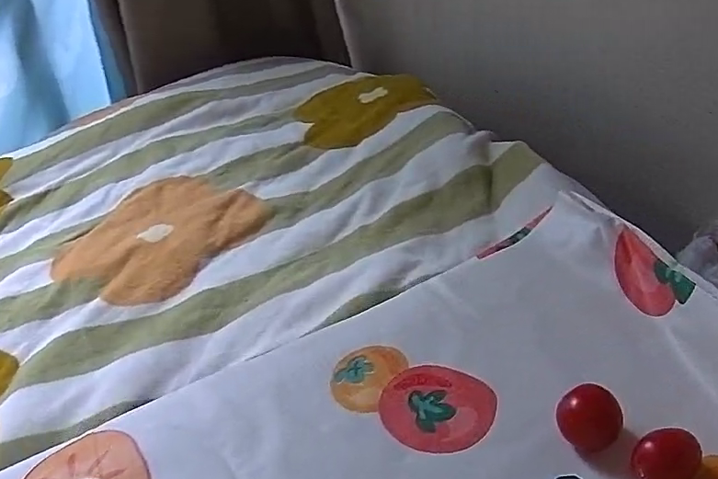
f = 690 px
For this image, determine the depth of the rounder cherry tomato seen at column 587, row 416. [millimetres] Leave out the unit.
298
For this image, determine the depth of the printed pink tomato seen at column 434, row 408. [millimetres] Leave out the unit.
344
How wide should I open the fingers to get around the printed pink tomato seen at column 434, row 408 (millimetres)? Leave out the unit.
59
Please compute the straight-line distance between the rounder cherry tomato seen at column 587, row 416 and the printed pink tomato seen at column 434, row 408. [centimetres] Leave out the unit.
8.0
